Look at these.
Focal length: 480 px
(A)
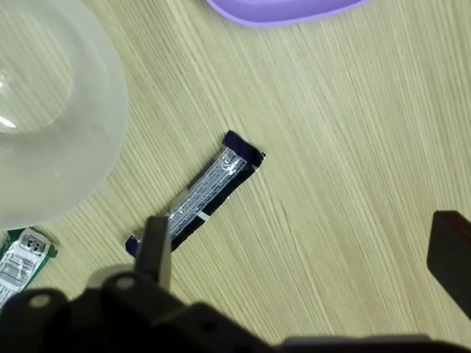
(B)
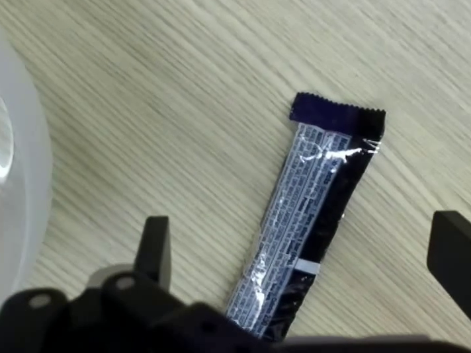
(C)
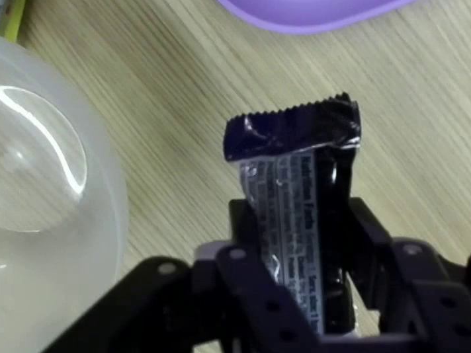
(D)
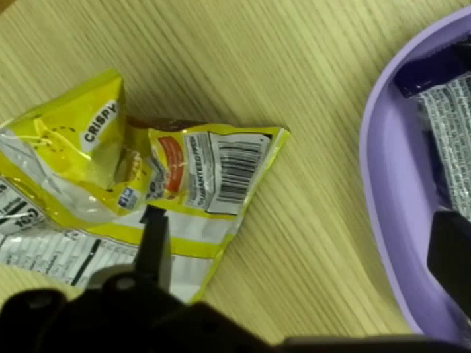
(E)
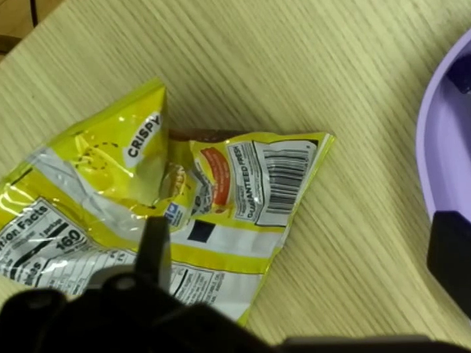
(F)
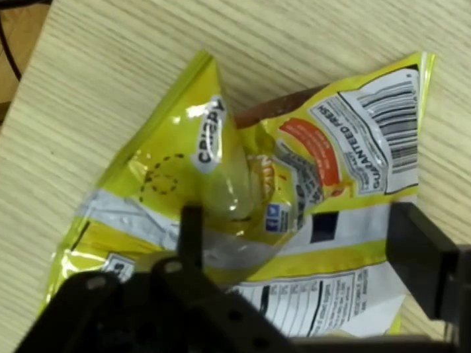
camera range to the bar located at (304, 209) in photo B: 23.9 centimetres
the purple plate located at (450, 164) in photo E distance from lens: 24.2 centimetres
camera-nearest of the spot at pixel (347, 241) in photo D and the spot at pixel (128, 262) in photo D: the spot at pixel (128, 262) in photo D
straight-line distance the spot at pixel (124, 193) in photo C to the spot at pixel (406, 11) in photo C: 18.2 centimetres
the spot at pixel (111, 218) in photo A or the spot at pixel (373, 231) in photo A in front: the spot at pixel (111, 218) in photo A
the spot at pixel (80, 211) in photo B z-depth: 26.2 centimetres
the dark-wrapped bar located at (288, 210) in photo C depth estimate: 15.8 centimetres
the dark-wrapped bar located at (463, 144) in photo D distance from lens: 22.3 centimetres
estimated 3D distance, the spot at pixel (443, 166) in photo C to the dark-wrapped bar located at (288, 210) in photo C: 17.9 centimetres
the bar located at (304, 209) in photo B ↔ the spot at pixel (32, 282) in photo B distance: 16.3 centimetres
